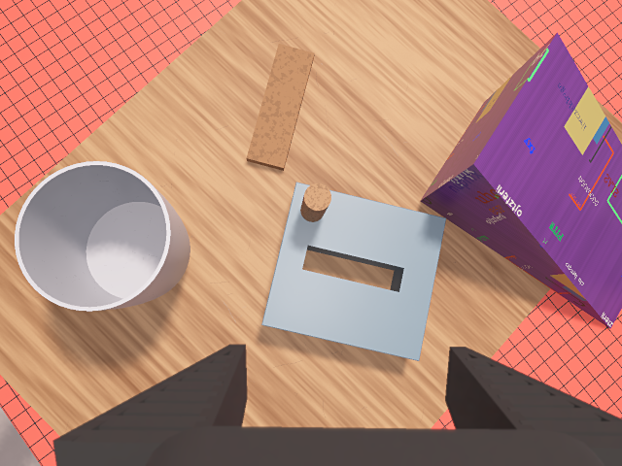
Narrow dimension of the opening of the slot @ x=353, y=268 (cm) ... 1.6
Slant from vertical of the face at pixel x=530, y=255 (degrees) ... 0
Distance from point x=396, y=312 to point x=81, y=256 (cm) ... 20.8
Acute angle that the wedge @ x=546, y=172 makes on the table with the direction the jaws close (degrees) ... 33
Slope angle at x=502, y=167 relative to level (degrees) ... 30
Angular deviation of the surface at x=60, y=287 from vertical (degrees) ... 1
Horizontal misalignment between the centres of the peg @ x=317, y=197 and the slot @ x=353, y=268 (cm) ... 4.6
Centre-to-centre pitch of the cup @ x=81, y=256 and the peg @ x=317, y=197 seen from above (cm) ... 11.9
